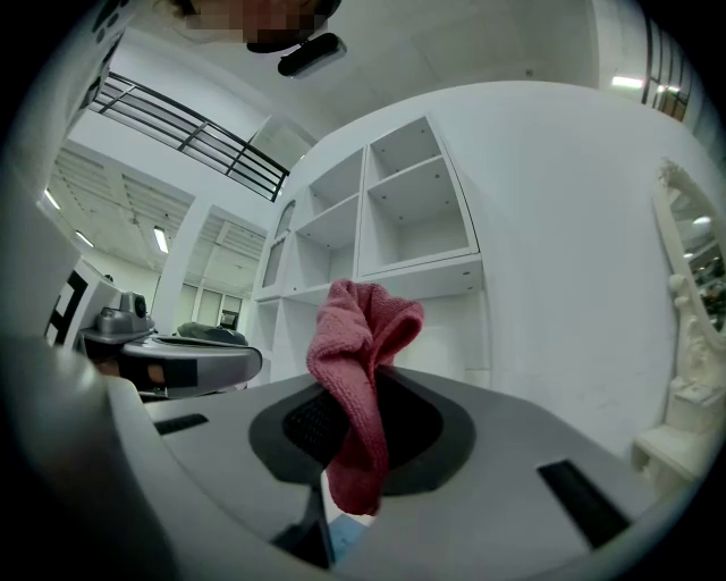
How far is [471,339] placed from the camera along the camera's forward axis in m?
0.449

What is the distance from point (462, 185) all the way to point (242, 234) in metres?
2.986

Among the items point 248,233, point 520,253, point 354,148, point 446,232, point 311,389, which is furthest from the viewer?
point 248,233

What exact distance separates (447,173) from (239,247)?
3457 millimetres

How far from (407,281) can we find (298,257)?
1.785ft

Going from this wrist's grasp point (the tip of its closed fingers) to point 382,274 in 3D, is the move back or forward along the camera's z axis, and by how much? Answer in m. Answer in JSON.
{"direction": "forward", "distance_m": 0.276}

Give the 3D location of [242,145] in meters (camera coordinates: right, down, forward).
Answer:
(-2.201, -2.472, 2.074)

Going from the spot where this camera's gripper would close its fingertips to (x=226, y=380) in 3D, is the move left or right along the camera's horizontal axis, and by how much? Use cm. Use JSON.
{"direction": "left", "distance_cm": 9.1}

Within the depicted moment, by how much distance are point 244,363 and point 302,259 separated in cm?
70.5

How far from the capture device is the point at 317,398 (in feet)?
0.217

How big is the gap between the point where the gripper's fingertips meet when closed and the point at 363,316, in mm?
34

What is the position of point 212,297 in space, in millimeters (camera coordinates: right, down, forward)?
(-5564, 398, 4892)

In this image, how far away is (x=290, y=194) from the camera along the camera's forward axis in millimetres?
1828

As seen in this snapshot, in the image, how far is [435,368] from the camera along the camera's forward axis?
0.311 meters

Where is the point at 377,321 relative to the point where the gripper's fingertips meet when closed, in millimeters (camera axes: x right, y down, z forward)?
(13, -30, 6)

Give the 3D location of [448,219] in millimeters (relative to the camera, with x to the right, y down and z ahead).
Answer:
(296, -247, 571)

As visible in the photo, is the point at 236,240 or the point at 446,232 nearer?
the point at 446,232

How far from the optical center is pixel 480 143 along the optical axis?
552mm

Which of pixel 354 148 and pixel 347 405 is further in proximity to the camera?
pixel 354 148

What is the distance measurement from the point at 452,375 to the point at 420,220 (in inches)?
21.73

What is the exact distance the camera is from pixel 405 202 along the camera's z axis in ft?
1.799

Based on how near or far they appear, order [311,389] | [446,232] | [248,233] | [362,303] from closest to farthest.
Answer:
[311,389] → [362,303] → [446,232] → [248,233]

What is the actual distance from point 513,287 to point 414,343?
336 mm

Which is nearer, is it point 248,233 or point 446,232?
point 446,232

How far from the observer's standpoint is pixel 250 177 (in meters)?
2.233

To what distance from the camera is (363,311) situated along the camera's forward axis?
0.121 m

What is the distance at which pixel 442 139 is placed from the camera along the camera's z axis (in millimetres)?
387
